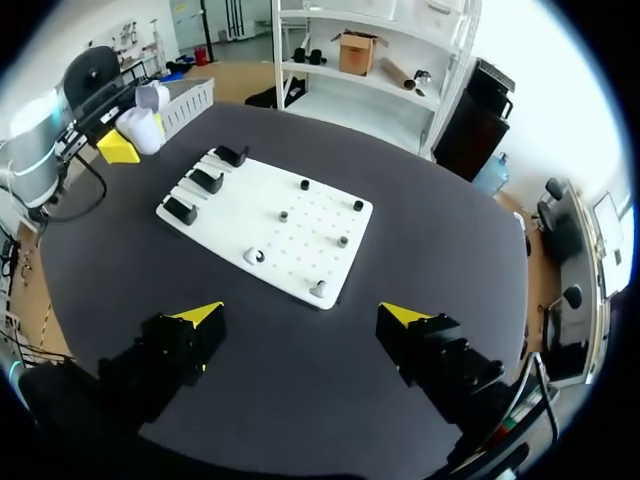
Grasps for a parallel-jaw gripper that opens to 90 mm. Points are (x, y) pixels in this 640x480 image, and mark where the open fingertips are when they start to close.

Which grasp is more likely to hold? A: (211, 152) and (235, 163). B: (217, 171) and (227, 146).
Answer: B

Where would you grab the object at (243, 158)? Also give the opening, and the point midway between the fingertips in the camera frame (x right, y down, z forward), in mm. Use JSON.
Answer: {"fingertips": [[224, 168], [239, 152]], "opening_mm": 41, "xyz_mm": [-123, -120, 317]}

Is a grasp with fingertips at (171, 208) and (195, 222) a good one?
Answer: No

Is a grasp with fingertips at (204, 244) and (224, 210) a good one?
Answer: No

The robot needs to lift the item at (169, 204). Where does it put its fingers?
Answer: [[172, 235], [195, 197]]

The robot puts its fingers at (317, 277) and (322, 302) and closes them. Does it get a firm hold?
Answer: Yes

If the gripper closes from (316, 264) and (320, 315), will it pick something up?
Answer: Yes

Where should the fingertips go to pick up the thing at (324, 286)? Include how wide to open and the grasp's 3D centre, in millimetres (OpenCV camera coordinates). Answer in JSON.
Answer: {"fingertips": [[319, 307], [321, 271]], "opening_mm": 42, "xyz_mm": [14, 62, 228]}

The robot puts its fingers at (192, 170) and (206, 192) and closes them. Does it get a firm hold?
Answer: No

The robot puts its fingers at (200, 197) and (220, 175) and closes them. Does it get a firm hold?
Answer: Yes

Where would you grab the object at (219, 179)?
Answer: [[200, 195], [217, 176]]

